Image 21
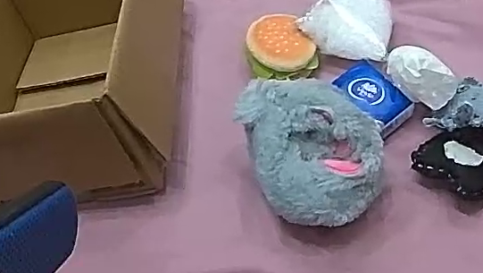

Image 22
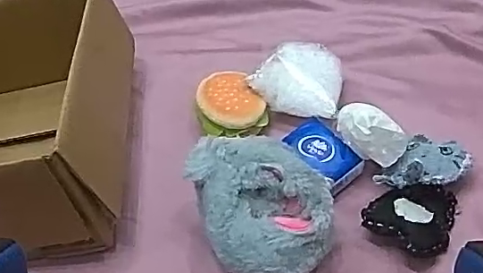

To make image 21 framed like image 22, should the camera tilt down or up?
up
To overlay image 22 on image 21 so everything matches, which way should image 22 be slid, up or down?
up
